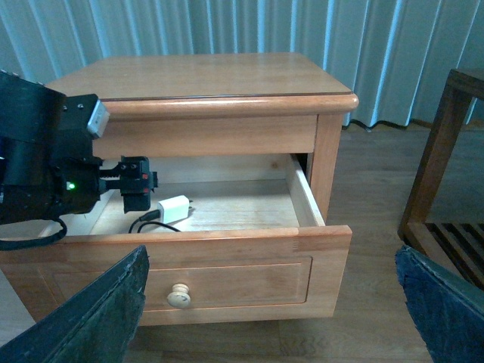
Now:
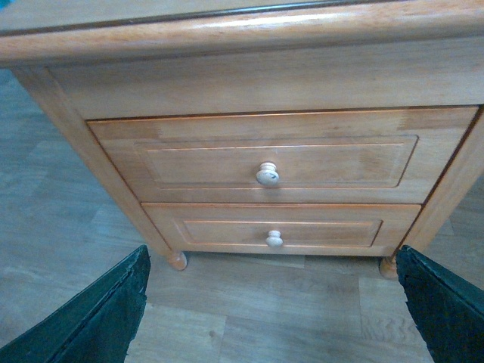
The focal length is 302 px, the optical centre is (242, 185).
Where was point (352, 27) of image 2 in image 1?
[231, 108]
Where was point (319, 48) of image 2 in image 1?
[217, 118]
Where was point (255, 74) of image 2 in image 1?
[184, 132]
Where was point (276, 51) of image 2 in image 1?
[195, 119]
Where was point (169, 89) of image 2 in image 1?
[132, 140]
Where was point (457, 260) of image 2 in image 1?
[351, 289]
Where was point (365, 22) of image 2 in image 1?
[237, 105]
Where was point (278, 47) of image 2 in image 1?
[196, 116]
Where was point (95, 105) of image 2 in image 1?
hidden
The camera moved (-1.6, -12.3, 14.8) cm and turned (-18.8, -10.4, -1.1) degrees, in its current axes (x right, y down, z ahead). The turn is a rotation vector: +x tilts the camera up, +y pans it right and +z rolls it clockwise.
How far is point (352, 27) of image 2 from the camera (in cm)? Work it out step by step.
Match in image 1: (231, 108)
Lens distortion: small
With the camera's turn undone = (231, 108) rotated by (18.8, 10.4, 1.1) degrees = (292, -14)
Disparity in x = 292 - 352 = -60 px
Pixels from centre = 292 - 242 = 50 px
Depth = (focal length * move right - pixels from centre * move ahead) / disparity = (302 * (-1.6) - 50 * 14.8) / (-60) = (-483.2 - 740) / (-60) = -1223.2 / (-60) = 20.4 cm
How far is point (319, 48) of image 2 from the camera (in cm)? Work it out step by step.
Match in image 1: (217, 118)
Lens distortion: small
With the camera's turn undone = (217, 118) rotated by (18.8, 10.4, 1.1) degrees = (275, 1)
Disparity in y = 1 - 48 = -47 px
Pixels from centre = 1 - 185 = -184 px
Depth = (focal length * move down - pixels from centre * move ahead) / disparity = (302 * (-12.3) - (-184) * 14.8) / (-47) = (-3714.6 - (-2723.2)) / (-47) = -991.4 / (-47) = 21.1 cm
